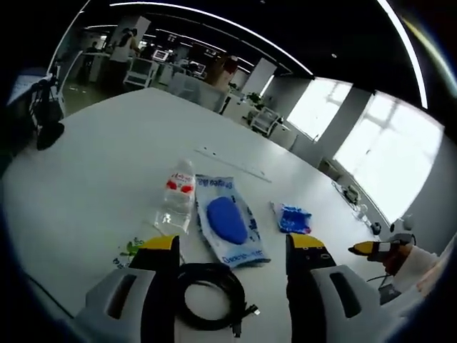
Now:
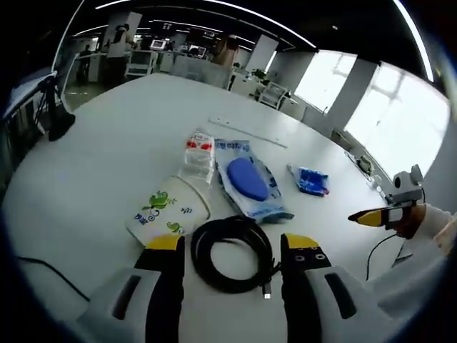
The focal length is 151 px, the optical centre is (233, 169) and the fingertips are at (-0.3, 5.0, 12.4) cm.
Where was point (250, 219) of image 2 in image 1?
[225, 266]
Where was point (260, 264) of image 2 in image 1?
[232, 306]
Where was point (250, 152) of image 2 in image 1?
[233, 190]
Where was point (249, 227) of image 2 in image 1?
[224, 272]
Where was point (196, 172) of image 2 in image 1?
[174, 216]
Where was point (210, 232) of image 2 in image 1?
[185, 275]
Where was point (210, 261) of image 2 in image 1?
[184, 303]
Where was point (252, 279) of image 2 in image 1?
[223, 319]
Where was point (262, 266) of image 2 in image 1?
[234, 308]
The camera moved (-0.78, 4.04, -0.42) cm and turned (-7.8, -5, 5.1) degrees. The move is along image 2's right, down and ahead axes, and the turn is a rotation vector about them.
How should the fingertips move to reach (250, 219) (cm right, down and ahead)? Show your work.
Match in image 1: (225, 266)
Lens distortion: too large to triangulate
Estimated depth: about 20.0 cm
Right of the camera: about 2.5 cm
Down from the camera: about 6.9 cm
From the fingertips = (right, down, depth) - fingertips = (2.5, 6.9, 20.0) - (-0.3, 5.0, 12.4) = (2.8, 1.9, 7.6) cm
Between the fingers? no
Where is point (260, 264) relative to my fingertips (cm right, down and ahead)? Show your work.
Match in image 1: (232, 306)
Lens distortion: too large to triangulate
Estimated depth: about 17.1 cm
Right of the camera: about 3.7 cm
Down from the camera: about 12.7 cm
From the fingertips = (right, down, depth) - fingertips = (3.7, 12.7, 17.1) - (-0.3, 5.0, 12.4) = (4.0, 7.7, 4.7) cm
Between the fingers? no
